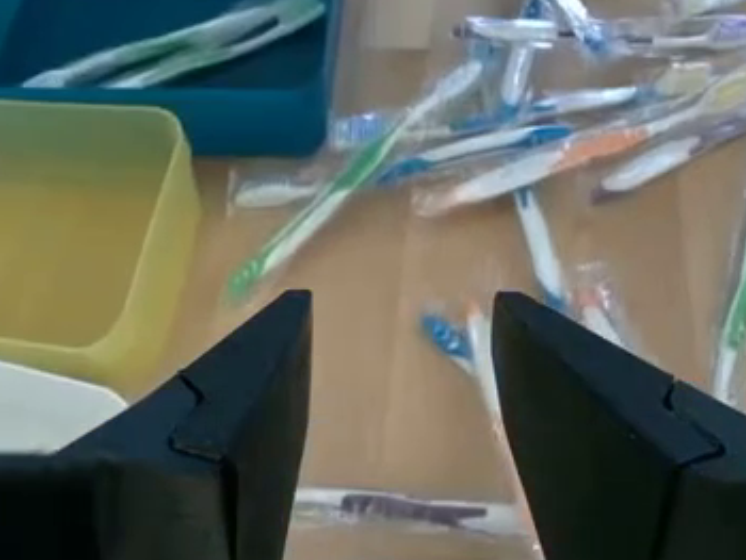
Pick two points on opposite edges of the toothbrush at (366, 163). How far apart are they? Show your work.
Actual span ≈ 18.5 cm
Edges: (228, 295), (474, 62)
Span in the image = √((474 − 228)² + (295 − 62)²) = 339 px
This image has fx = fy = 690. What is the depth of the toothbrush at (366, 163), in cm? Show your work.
Depth = focal length × actual span ÷ span in the image = 690 × 18.5 ÷ 339 = 37.7 cm
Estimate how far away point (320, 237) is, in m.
0.372
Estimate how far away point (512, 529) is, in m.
0.284
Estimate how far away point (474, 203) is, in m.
0.371
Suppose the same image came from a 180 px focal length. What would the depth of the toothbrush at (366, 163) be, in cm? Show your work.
Depth = focal length × actual span ÷ span in the image = 180 × 18.5 ÷ 339 = 9.8 cm
